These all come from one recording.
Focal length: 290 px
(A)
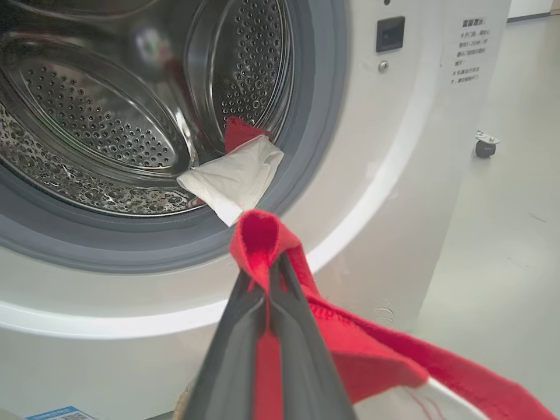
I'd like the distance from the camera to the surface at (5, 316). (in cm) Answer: Approx. 24.8 centimetres
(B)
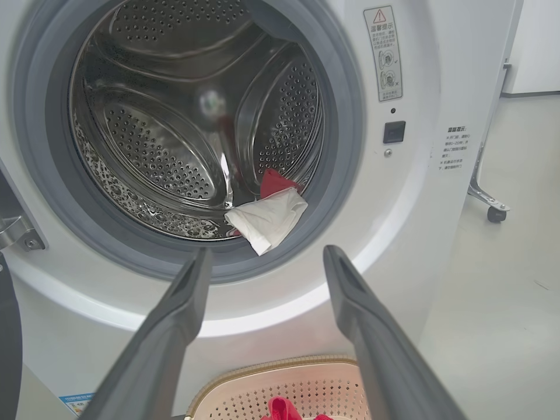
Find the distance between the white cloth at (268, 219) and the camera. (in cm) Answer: Approx. 34.5 centimetres
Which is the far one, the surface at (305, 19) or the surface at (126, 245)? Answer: The surface at (126, 245)
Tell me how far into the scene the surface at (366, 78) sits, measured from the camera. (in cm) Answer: Approx. 27.9 centimetres
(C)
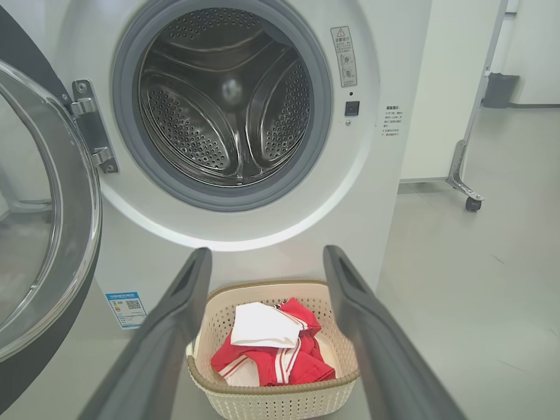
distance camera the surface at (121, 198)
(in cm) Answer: Approx. 48.3 centimetres
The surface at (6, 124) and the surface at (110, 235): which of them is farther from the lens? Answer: The surface at (110, 235)
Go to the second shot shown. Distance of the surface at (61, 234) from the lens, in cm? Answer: Approx. 30.2 centimetres
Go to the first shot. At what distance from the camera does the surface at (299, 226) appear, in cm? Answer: Approx. 30.4 centimetres
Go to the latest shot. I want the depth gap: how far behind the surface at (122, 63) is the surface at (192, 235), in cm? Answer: Approx. 14.3 centimetres
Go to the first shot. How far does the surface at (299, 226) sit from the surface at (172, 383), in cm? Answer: Approx. 28.9 centimetres
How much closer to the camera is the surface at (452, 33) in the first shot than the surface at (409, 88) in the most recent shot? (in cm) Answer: 22.6 centimetres
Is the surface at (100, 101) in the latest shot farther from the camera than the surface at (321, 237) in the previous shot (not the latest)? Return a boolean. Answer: True
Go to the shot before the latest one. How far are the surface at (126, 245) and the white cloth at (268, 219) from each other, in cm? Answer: Approx. 17.1 centimetres
